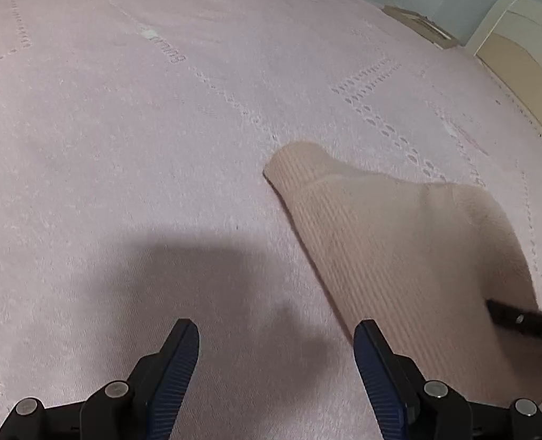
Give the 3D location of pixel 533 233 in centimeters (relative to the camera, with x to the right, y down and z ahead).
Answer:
(48.4, 1.5, 45.9)

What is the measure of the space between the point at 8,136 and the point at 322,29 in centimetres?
66.9

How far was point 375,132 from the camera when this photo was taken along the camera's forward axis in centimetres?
43.2

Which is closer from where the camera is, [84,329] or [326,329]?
[84,329]

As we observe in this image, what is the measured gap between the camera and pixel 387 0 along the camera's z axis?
1.728 metres

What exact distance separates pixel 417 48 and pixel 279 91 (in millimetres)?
806

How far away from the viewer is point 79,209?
0.216 metres

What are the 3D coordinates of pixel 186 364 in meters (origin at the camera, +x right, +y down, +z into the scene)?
(-0.028, 0.046, 0.095)

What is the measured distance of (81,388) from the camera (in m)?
0.153

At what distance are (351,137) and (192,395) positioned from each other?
0.332 meters

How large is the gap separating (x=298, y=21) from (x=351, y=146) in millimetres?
460

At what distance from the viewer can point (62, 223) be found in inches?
8.11

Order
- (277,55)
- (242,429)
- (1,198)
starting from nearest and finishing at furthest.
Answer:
(242,429) < (1,198) < (277,55)

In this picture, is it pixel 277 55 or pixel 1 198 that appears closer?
pixel 1 198

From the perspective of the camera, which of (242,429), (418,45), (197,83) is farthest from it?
(418,45)

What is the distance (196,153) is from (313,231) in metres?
0.127

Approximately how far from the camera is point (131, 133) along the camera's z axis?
27.9cm

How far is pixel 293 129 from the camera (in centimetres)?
35.5

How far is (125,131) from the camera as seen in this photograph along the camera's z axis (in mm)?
278

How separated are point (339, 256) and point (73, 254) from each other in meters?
0.193

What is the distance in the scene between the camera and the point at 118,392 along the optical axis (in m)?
0.069

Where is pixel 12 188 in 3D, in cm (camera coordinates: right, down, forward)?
(-21.7, -3.1, 21.0)

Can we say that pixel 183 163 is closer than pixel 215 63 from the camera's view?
Yes
